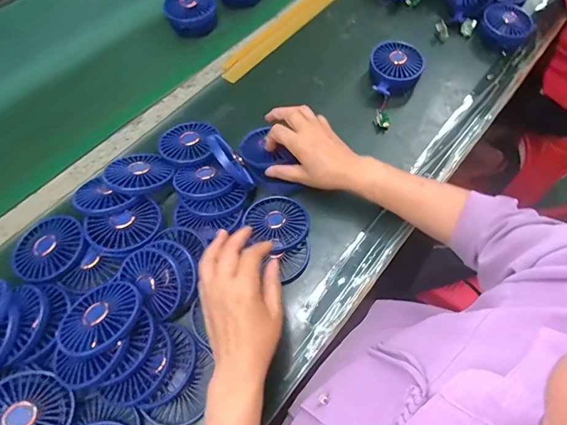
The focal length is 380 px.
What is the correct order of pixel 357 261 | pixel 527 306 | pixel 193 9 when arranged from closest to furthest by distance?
pixel 527 306 → pixel 357 261 → pixel 193 9

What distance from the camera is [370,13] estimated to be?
702 mm

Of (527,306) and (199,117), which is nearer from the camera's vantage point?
(527,306)

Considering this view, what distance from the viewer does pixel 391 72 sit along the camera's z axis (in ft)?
1.933

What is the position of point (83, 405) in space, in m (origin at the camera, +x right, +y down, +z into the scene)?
(-0.210, 0.207, 0.444)

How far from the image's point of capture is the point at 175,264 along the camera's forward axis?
470 millimetres

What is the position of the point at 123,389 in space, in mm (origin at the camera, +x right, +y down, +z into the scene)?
(-167, 188, 435)

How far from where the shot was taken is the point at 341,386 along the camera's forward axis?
32.8cm

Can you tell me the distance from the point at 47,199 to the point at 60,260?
10.7cm

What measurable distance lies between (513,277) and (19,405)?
489mm

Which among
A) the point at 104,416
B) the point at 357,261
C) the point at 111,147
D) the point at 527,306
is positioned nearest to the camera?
the point at 527,306

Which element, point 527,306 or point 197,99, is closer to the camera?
point 527,306

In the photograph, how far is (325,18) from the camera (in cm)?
67.7

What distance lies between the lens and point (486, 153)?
39.85 inches

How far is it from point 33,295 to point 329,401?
36.2 centimetres

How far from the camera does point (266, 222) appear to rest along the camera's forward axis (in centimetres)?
50.9

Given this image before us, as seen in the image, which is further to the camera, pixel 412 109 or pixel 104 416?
pixel 412 109

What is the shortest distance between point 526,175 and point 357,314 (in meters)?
0.776

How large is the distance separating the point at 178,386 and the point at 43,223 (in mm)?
276

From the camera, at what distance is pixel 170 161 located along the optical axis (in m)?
0.555

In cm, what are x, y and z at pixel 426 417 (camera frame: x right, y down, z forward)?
(8.4, 12.0, 21.3)

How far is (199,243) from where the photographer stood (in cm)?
50.3

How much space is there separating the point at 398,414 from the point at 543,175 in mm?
959
